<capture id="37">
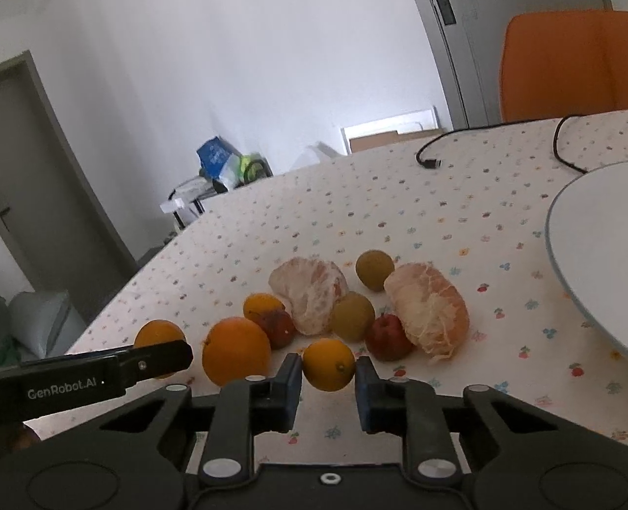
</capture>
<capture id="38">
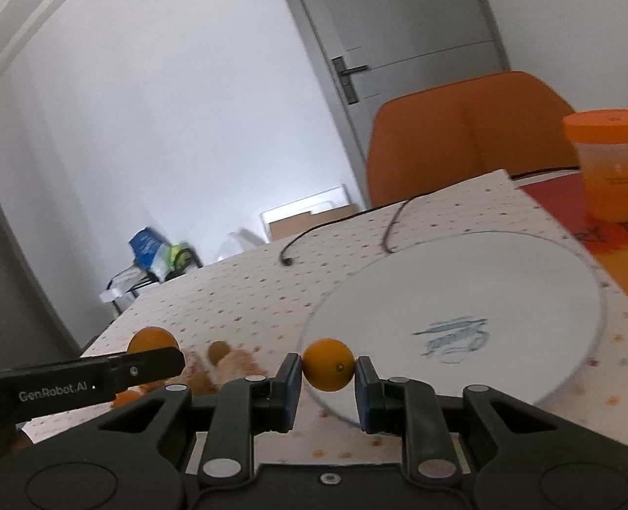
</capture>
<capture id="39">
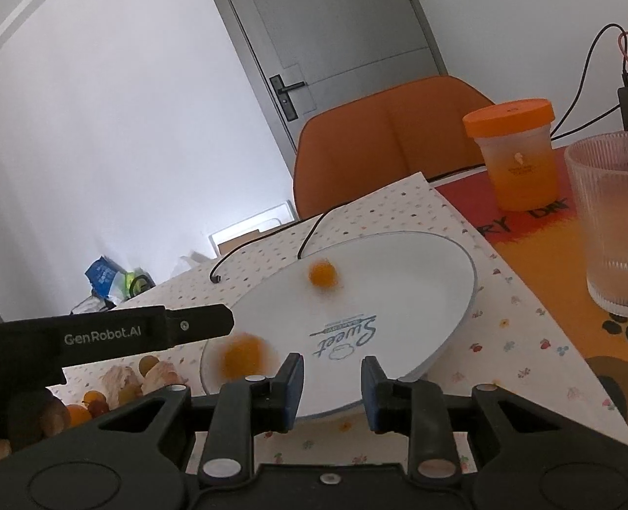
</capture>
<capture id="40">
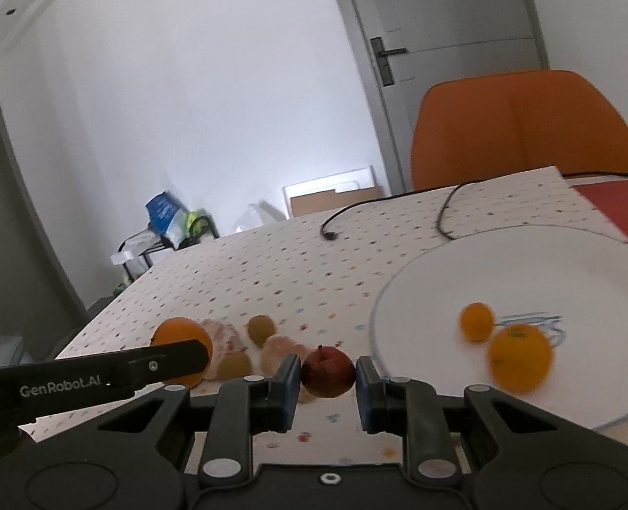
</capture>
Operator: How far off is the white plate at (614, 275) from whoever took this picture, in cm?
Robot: Approximately 19.6 cm
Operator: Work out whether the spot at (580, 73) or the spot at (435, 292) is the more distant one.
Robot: The spot at (580, 73)
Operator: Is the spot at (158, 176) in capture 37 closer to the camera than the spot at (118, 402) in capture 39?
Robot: Nope
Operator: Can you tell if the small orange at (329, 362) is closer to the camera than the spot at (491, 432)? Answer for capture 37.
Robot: Nope
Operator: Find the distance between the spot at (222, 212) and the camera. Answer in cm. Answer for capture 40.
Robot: Approximately 199.9 cm
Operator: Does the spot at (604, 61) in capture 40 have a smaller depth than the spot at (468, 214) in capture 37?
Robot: Nope
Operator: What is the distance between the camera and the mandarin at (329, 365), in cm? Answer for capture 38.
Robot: Approximately 12.5 cm
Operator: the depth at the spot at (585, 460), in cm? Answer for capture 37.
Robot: Approximately 4.5 cm
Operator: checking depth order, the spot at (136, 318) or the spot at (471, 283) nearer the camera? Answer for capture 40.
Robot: The spot at (471, 283)
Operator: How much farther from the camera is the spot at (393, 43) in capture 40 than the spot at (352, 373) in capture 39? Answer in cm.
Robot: 118.0 cm
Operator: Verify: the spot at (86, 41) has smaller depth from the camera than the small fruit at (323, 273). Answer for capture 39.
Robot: Nope
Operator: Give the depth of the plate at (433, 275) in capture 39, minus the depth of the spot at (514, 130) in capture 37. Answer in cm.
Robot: -13.2 cm
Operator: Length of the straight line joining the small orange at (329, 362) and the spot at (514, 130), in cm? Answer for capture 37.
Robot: Approximately 41.2 cm
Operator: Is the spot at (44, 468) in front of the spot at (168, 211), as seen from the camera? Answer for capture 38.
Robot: Yep
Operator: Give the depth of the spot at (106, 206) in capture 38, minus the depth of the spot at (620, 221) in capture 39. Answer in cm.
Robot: 188.3 cm
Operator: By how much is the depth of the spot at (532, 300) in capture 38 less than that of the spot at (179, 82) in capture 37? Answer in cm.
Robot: 159.9 cm
